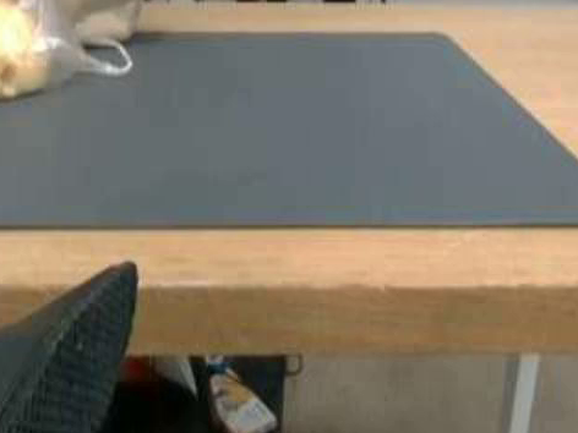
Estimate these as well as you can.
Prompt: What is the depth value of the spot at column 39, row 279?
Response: approximately 18.9 centimetres

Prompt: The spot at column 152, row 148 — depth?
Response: approximately 28.7 centimetres

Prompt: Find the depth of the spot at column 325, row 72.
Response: approximately 41.6 centimetres

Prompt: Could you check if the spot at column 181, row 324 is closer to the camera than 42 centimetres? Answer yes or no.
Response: yes

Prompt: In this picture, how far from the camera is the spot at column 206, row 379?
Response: approximately 114.8 centimetres

